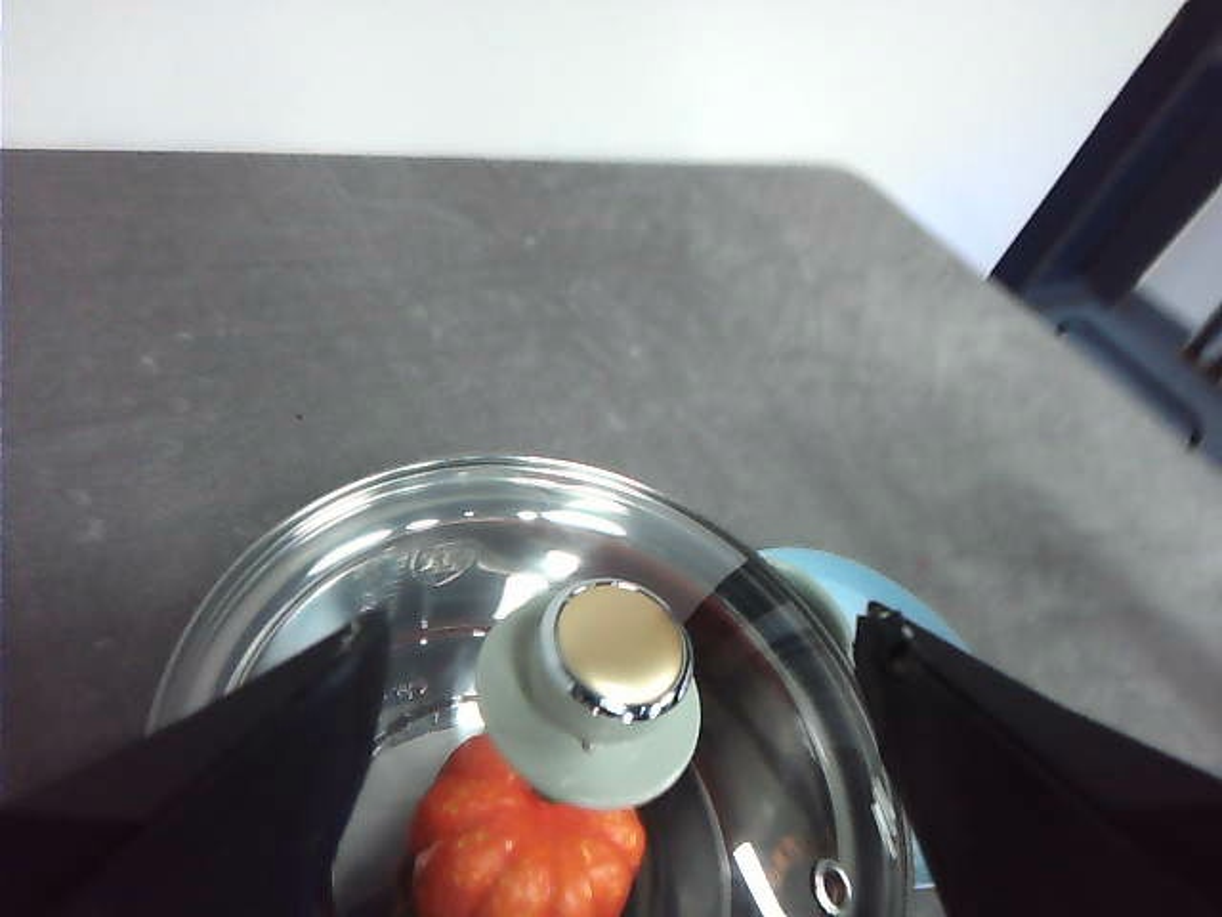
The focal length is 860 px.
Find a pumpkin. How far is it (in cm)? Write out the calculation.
Pixel: (526, 849)
Edge pixels: (411, 826), (640, 826)
Size in the image = 640 − 411 = 229 px
True size ≈ 7.9 cm
Distance from the camera = focal length × true size ÷ size in the image = 860 × 7.9 ÷ 229 = 29.7 cm
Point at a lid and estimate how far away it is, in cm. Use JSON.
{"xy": [518, 652], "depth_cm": 24.9}
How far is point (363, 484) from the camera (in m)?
0.316
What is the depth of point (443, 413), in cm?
55.7
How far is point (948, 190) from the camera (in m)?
1.219
